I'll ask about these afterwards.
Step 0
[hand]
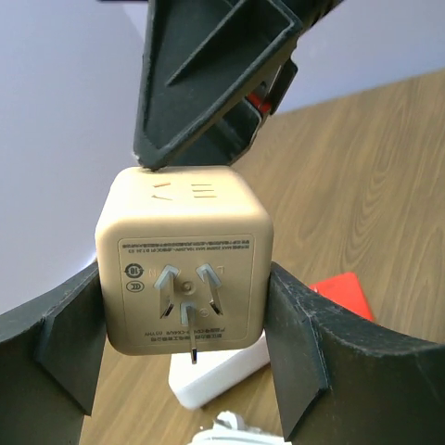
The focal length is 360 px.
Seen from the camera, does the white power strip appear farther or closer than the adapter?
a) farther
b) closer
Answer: a)
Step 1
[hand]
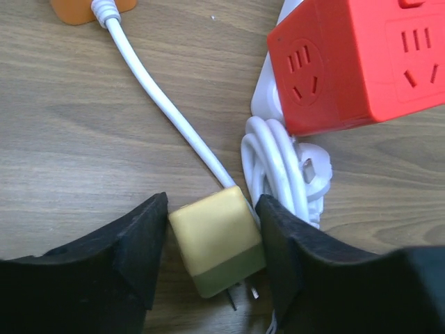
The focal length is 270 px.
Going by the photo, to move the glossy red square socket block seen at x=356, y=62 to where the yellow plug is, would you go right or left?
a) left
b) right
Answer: a)
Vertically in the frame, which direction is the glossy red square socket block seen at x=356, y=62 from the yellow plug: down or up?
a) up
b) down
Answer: a)
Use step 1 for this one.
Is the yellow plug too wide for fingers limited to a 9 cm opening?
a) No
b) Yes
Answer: a)
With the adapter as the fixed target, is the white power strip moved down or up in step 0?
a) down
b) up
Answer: b)
